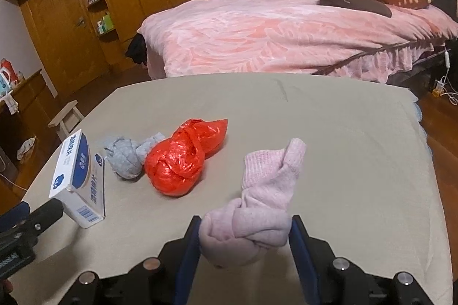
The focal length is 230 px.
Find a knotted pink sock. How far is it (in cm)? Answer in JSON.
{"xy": [253, 220], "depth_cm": 10.0}
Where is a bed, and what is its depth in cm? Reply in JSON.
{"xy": [282, 29], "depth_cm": 51.5}
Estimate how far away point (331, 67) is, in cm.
56.7
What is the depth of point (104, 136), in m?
0.296
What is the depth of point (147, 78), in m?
1.984
